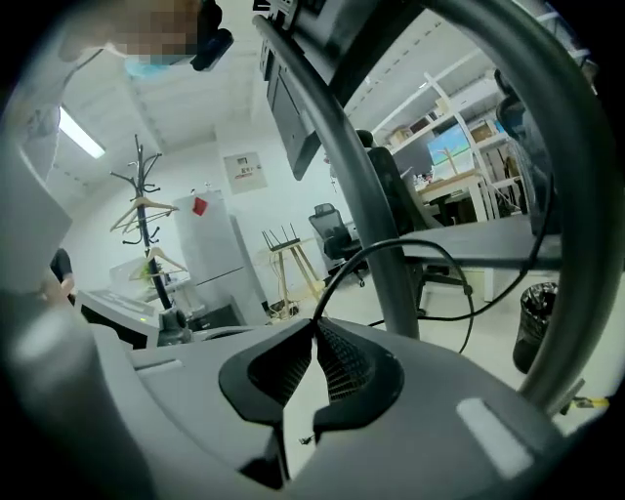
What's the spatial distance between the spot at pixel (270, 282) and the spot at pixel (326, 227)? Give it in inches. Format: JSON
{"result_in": 42.6}
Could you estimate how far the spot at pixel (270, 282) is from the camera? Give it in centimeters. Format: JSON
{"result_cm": 173.8}
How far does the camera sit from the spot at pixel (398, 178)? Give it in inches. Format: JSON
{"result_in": 27.1}
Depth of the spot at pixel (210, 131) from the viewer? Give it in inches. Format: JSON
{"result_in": 66.8}
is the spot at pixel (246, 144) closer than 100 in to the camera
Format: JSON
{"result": true}
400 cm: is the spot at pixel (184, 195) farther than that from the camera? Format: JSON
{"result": false}
